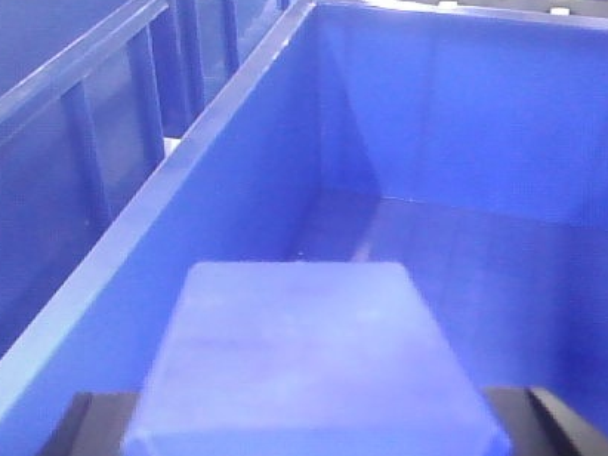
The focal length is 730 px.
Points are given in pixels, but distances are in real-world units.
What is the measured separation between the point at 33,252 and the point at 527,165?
0.382m

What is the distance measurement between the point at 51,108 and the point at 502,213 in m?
0.368

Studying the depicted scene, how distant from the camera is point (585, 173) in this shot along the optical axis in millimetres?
585

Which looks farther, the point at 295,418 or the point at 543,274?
the point at 543,274

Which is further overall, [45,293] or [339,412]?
[45,293]

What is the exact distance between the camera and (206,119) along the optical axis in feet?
1.392

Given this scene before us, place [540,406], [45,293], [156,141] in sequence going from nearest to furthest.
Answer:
[540,406], [45,293], [156,141]

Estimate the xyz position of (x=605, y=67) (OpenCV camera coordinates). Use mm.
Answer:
(219, -117, 536)

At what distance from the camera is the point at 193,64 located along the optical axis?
2.252 ft

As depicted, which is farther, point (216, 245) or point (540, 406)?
point (216, 245)

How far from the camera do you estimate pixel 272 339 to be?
0.308ft

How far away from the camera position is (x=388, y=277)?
11.3cm

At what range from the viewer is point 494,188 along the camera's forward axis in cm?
61.3

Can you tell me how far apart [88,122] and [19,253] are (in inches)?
4.05

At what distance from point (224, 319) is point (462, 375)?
0.034 m

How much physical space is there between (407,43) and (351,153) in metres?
0.109

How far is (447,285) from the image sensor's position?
21.76 inches

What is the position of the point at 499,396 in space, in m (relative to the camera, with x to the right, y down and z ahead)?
(0.027, 0.024, 0.103)

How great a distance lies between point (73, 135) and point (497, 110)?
0.319 meters

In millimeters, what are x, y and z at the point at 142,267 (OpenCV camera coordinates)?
(-75, 18, 343)

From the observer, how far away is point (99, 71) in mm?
520

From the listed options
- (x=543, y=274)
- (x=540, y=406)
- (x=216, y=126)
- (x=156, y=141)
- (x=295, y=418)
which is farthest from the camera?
(x=156, y=141)

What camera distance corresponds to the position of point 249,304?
106 mm
